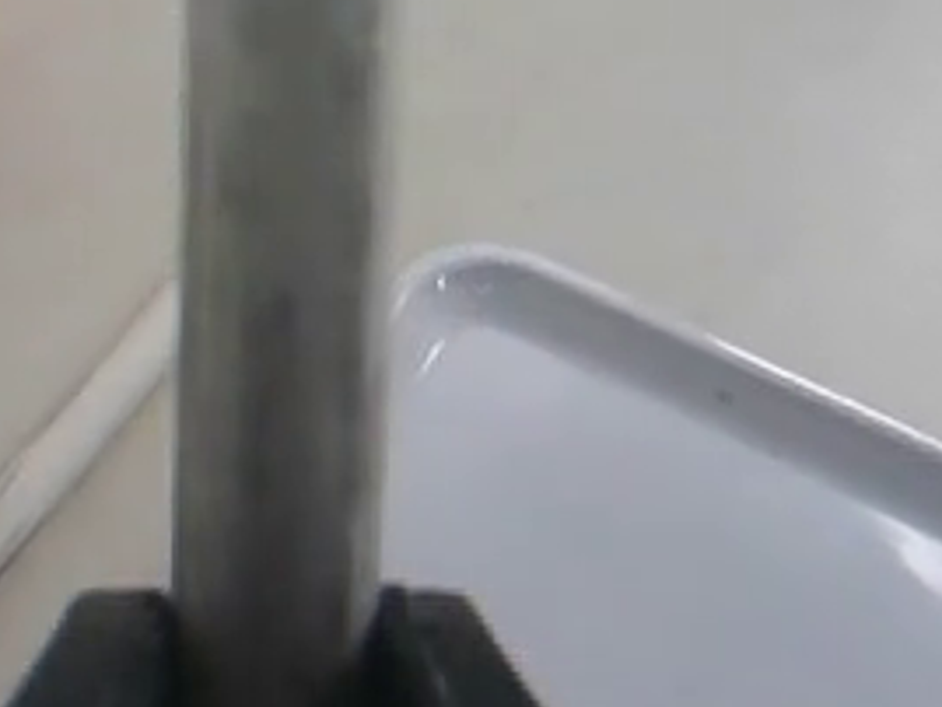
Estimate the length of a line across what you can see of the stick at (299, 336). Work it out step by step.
True size ≈ 1.2 cm
Endpoints: (178, 333), (374, 338)
Size in pixels = √((374 - 178)² + (338 - 333)²) = 196 px
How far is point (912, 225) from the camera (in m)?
0.479
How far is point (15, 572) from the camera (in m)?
0.395
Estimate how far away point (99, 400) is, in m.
0.423
